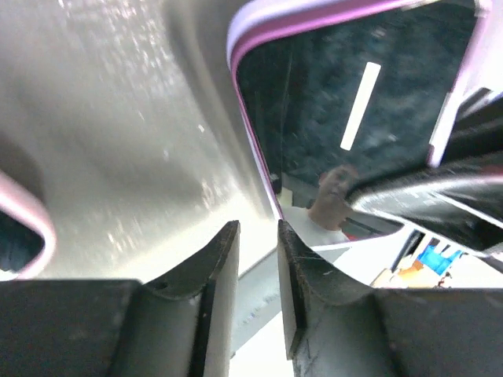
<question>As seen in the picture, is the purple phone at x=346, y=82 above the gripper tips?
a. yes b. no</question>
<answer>a.</answer>
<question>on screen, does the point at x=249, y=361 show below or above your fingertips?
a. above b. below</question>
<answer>b.</answer>
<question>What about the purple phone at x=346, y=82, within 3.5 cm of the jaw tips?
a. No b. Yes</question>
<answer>a.</answer>
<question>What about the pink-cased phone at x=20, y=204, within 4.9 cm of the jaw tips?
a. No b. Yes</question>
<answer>a.</answer>
